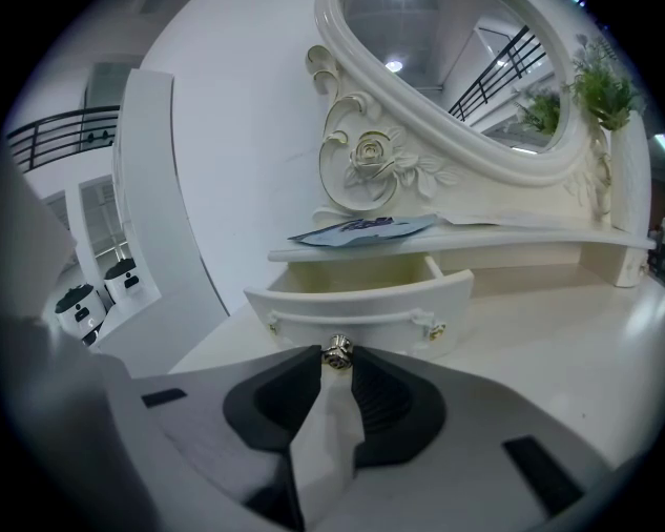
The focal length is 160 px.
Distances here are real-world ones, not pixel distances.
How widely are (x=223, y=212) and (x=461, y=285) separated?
2.085 ft

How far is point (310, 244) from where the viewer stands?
0.15 meters

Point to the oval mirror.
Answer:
[460, 69]

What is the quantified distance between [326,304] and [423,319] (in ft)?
0.23

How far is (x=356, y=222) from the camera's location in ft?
0.67

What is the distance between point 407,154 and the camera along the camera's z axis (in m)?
0.18

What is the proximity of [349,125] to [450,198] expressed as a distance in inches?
7.11

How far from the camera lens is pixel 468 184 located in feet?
0.56

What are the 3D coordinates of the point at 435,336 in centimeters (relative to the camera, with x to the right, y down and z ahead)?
(8.4, 5.7, 10.9)

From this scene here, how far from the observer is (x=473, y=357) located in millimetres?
102

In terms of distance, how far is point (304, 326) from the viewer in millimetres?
115

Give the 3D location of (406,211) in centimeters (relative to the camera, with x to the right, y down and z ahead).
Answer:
(10.9, -8.1, 21.7)

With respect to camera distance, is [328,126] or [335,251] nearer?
[335,251]

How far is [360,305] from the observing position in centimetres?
10.2

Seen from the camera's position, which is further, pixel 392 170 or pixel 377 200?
pixel 377 200

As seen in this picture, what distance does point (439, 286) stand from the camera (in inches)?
3.67

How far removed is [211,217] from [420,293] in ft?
2.28

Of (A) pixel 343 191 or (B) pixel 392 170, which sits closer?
(B) pixel 392 170
